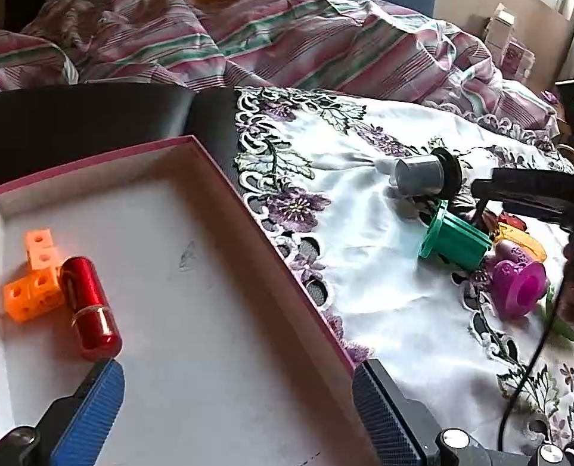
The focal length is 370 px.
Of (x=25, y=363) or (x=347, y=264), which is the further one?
(x=347, y=264)

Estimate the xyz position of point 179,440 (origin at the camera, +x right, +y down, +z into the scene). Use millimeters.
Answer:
(-55, 110, 166)

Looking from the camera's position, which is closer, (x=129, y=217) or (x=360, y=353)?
(x=360, y=353)

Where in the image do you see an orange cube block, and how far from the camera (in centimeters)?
(35, 283), 19.0 centimeters

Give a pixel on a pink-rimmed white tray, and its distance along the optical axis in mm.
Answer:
[98, 163], 280 mm

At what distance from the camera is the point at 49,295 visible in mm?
191

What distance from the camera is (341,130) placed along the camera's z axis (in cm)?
45.3

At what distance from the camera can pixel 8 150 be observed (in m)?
0.326

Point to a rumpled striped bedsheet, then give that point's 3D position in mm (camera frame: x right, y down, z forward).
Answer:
[241, 30], at (-81, -419, 667)

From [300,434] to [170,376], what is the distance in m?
0.082

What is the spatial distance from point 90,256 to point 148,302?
6.2 cm

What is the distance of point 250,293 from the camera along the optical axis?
243 millimetres

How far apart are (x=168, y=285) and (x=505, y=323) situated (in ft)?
0.935

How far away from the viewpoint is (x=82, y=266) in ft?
0.667

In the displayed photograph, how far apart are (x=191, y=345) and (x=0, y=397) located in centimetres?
12.3

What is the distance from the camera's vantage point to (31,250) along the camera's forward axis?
20.5 centimetres

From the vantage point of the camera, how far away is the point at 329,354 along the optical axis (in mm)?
199

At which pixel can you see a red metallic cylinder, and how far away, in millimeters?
(90, 308), 184 millimeters

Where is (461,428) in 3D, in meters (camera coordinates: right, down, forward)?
(0.120, 0.123, 0.196)

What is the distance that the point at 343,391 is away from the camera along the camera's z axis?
0.630 feet

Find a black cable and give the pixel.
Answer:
(527, 376)

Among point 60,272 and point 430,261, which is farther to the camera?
point 430,261
